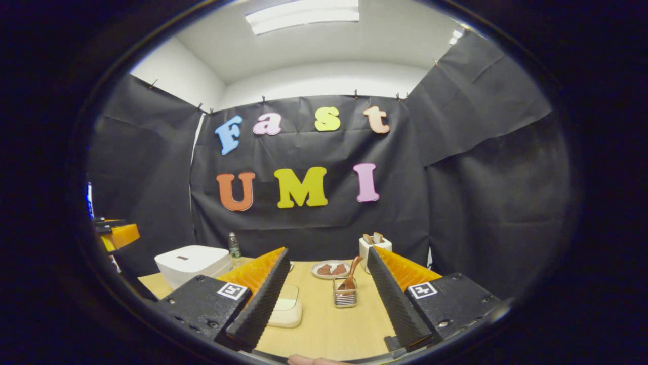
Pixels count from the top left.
Looking through the camera, the spot at <288, 210> is about 1.08 m away.
The Euclidean distance from the spot at <293, 127> to the spot at <452, 174> measures 1.18 m.
The distance between the lens and the spot at <293, 127> is 1.16 m.
The distance between the lens and the spot at <452, 174> is 0.78 m.
A straight line from the spot at <306, 77> to the spot at <382, 179> would be 1.61 m long.
Judging by eye, the spot at <352, 202> is 1.09 m from the camera.
